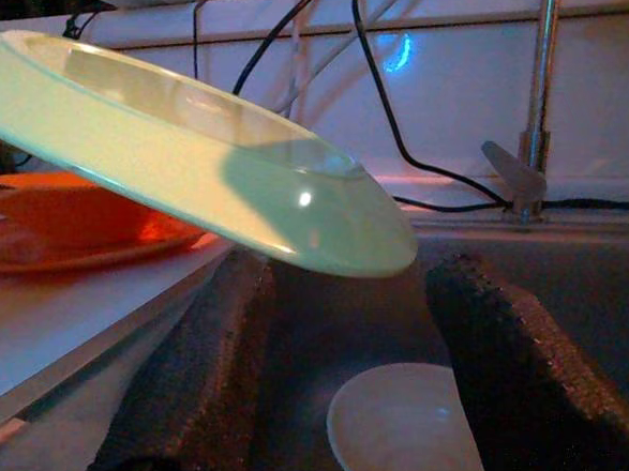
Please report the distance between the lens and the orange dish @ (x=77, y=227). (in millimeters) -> 342 mm
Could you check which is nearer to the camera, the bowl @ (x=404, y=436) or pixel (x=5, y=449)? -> Pixel (x=5, y=449)
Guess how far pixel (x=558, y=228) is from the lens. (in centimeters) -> 39.9 cm
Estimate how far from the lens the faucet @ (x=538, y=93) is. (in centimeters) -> 39.1 cm
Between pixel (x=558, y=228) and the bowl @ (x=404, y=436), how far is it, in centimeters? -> 24.0 cm
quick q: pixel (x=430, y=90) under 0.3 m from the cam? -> No
